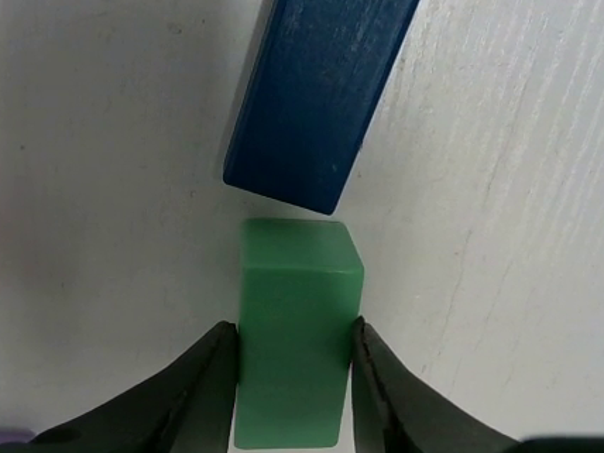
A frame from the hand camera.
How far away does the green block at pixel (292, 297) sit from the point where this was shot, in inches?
5in
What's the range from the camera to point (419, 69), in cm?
15cm
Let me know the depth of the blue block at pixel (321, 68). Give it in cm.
13cm
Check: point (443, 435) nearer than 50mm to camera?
no
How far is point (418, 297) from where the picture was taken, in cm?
17cm
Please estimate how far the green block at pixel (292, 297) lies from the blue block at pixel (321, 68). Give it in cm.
5cm
